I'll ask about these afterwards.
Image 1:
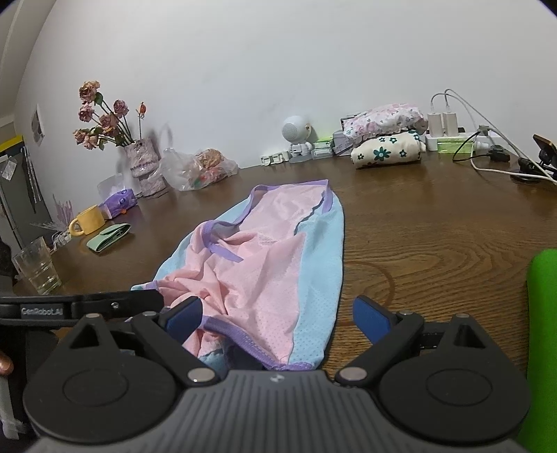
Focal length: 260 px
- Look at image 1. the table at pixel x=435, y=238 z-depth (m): 0.225
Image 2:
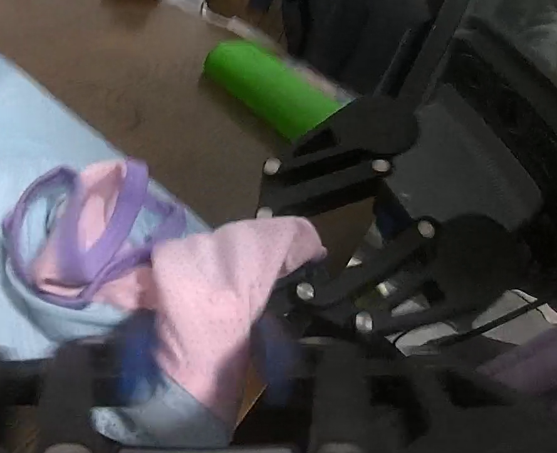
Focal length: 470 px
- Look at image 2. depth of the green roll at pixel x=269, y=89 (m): 0.399
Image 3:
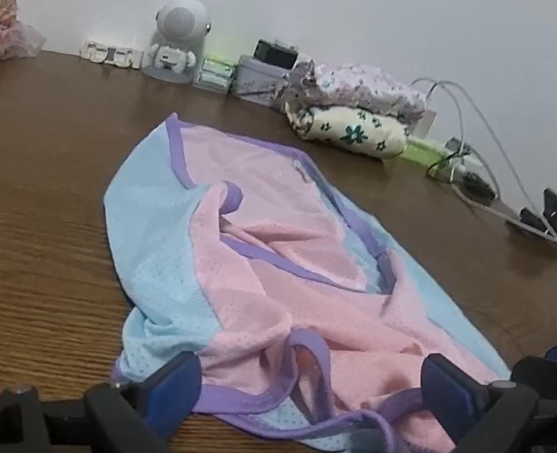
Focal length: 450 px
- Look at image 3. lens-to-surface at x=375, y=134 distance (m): 0.557
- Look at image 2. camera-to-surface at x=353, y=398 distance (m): 0.080
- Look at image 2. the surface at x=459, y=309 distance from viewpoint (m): 0.181
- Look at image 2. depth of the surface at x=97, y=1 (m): 0.506
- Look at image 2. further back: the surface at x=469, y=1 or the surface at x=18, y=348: surface at x=469, y=1
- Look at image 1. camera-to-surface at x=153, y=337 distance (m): 0.074
